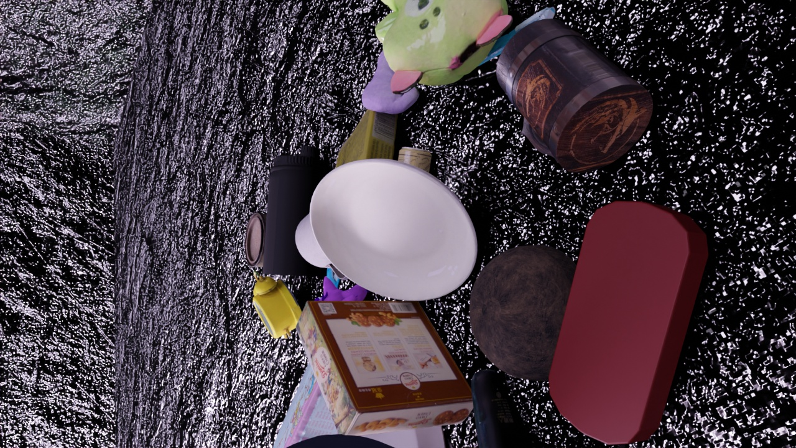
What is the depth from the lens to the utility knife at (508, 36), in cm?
59.3
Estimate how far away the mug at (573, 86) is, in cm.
47.3
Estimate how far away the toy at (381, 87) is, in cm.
70.1
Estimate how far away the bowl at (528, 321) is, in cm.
50.1
